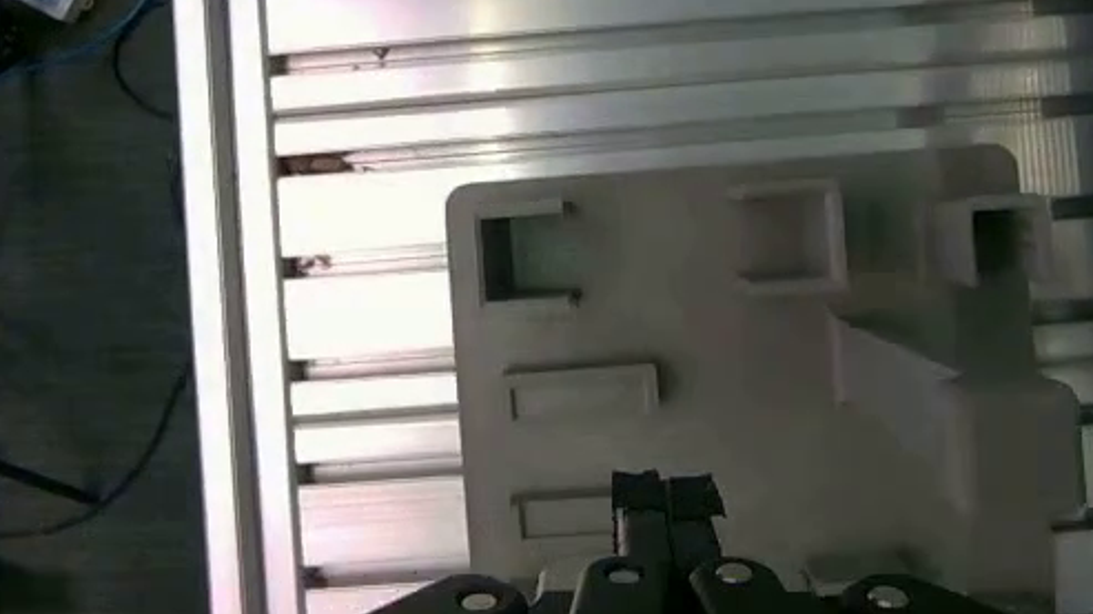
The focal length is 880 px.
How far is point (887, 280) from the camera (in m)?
0.33
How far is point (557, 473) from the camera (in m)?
0.33
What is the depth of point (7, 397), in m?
1.17
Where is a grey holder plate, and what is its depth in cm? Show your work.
Pixel: (790, 369)
Endpoints: (460, 409), (1047, 373)
Size in the image = sqrt((1047 - 460)^2 + (409 - 373)^2) = 588 px
Actual size ≈ 22.2 cm
Depth = focal length * actual size / size in the image = 880 * 22.2 / 588 = 33.2 cm
